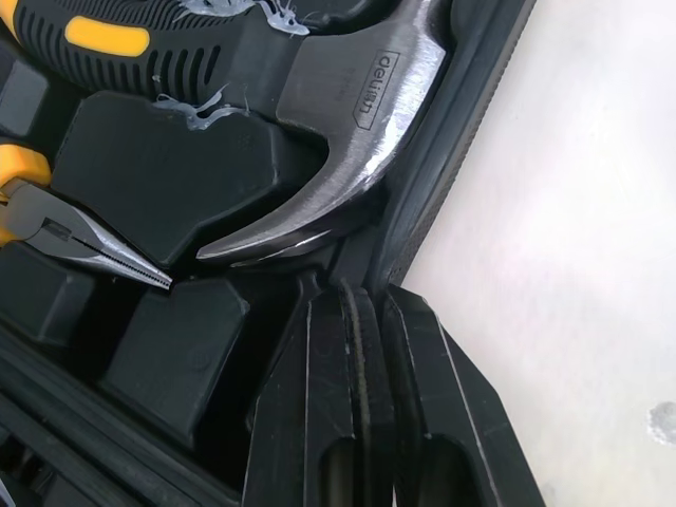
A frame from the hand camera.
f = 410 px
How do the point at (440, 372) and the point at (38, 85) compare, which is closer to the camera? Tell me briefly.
The point at (440, 372) is closest.
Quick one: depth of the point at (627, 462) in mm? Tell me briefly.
The point at (627, 462) sits about 94 millimeters away.
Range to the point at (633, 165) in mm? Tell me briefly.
Somewhere near 108 millimeters.
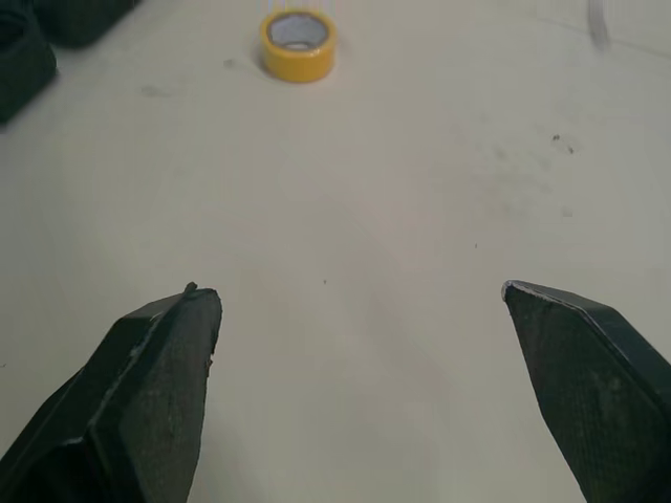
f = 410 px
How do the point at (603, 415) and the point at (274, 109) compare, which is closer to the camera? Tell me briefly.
The point at (603, 415) is closest.
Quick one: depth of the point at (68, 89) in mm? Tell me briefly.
The point at (68, 89) sits about 236 millimeters away.
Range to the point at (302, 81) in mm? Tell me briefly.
Somewhere near 250 millimeters.
